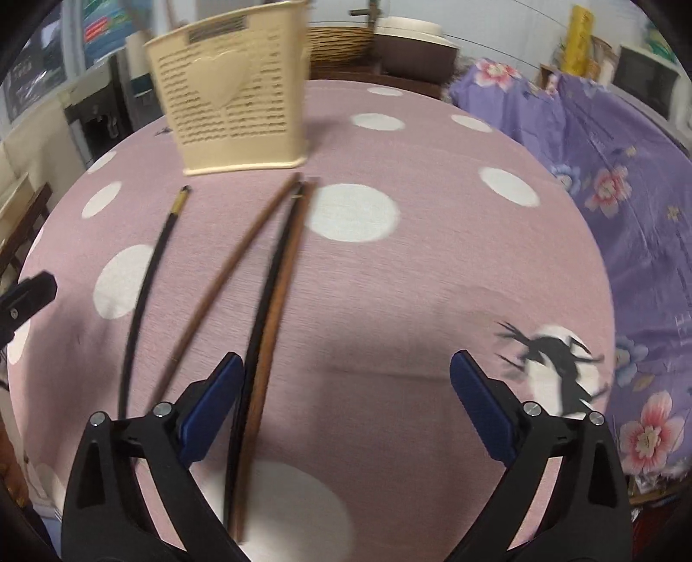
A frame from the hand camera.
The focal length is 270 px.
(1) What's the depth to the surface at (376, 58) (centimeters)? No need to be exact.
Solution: 66cm.
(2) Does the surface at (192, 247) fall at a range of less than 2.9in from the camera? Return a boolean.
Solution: False
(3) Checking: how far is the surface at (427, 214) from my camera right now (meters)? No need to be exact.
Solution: 0.19m.
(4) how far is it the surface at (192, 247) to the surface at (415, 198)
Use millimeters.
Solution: 178mm.
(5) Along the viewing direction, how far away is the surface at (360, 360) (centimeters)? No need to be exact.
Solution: 13cm.
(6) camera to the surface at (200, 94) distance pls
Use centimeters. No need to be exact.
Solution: 16cm.
